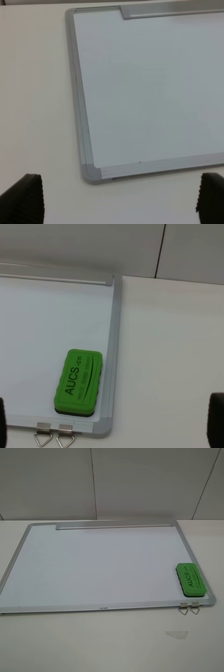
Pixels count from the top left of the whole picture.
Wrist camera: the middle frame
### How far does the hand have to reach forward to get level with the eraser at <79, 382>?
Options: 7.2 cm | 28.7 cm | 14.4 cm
28.7 cm

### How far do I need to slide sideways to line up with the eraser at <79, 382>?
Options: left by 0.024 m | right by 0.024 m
left by 0.024 m

